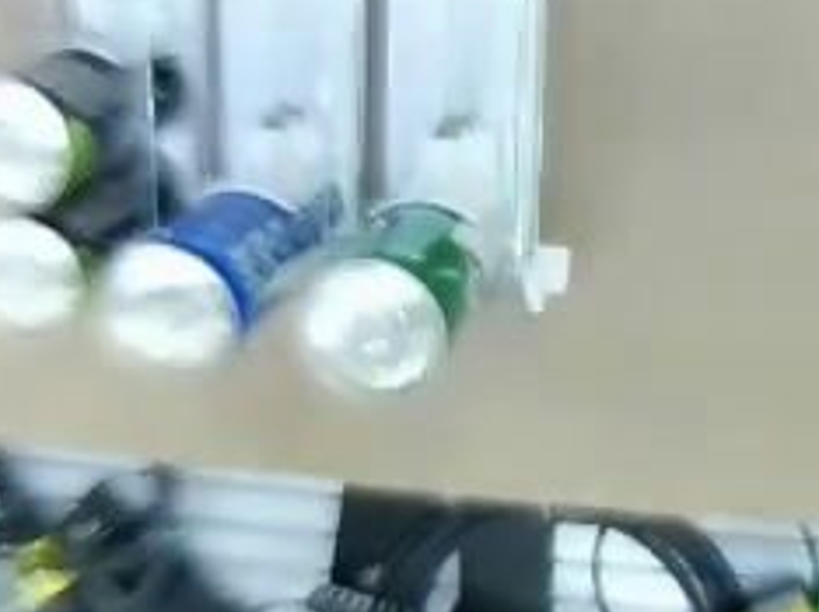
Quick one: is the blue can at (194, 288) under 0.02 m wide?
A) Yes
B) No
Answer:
B)
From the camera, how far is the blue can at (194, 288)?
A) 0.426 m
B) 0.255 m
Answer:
A)
